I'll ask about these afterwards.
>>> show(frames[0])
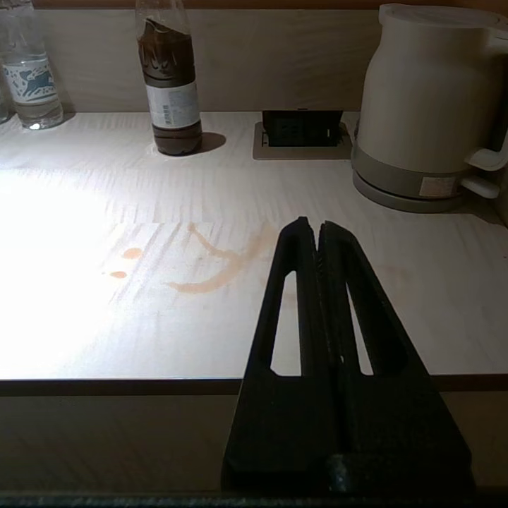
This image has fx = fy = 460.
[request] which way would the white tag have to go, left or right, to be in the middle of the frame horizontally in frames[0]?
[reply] Right.
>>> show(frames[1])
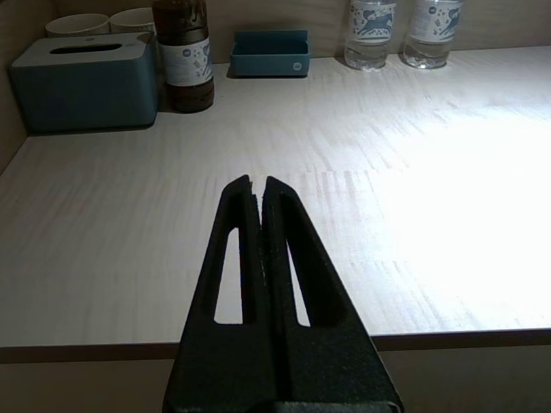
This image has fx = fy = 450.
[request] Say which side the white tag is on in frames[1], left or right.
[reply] Left.
